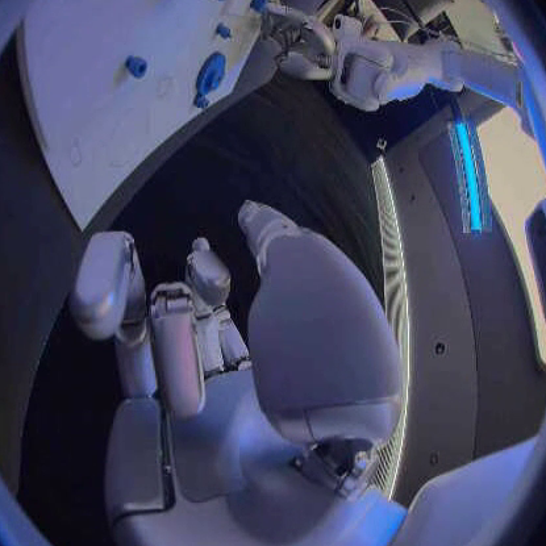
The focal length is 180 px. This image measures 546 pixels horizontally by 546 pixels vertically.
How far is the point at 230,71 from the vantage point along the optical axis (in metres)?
0.259

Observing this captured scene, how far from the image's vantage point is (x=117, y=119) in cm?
10.4

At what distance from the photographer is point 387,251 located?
2110 mm

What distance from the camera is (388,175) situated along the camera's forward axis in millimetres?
2477

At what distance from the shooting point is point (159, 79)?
0.400ft

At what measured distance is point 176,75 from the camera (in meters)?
0.141

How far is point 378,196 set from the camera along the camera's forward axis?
8.367ft

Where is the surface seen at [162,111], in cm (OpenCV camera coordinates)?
(-14.2, -17.2, 16.5)

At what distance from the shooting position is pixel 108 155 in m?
0.122

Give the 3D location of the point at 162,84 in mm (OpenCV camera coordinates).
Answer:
(-123, -174, 132)

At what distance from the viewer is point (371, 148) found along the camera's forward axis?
266.1 cm

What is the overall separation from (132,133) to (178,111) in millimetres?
92

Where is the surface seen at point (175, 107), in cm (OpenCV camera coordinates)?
(-13.6, -19.2, 18.6)
